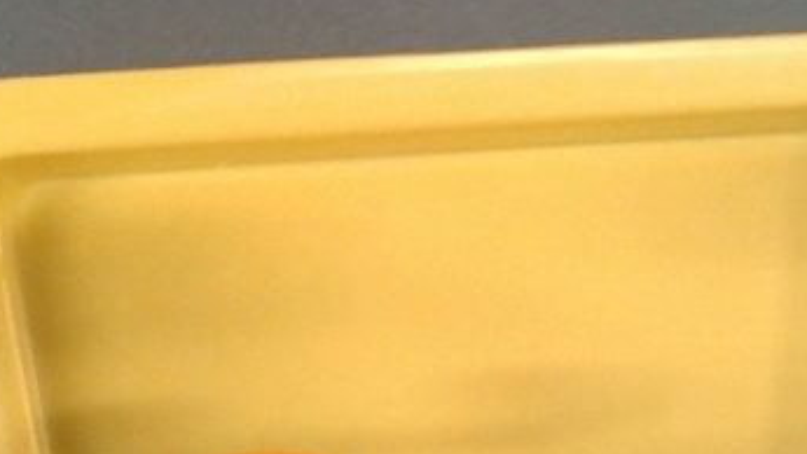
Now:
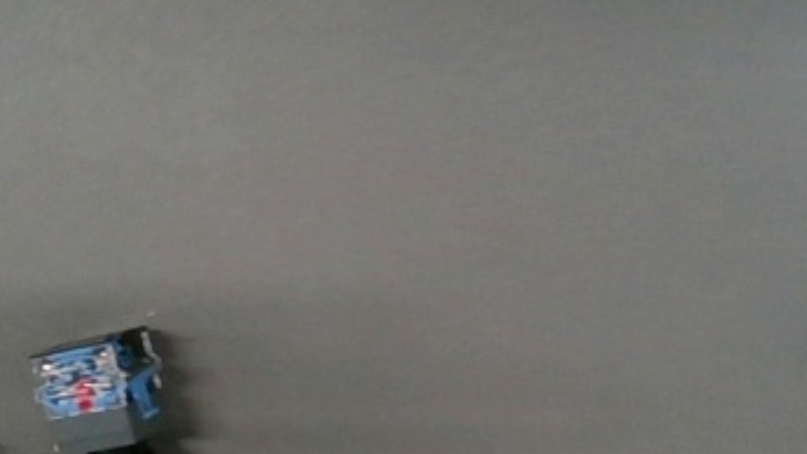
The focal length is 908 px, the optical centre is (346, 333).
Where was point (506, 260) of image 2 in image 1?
out of view
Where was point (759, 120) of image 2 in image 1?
out of view
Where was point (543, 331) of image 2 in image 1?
out of view
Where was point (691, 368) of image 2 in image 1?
out of view
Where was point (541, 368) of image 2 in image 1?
out of view
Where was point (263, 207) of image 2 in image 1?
out of view
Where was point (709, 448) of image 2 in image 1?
out of view
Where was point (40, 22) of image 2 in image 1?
out of view
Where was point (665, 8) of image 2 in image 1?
out of view
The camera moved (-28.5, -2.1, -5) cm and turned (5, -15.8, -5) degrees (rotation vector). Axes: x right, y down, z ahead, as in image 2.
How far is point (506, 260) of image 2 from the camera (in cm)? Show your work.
Same point in image 1: out of view, so can't triangulate
Depth ≈ 31.2 cm
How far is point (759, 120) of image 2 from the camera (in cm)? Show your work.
Same point in image 1: out of view, so can't triangulate
Depth ≈ 28.6 cm
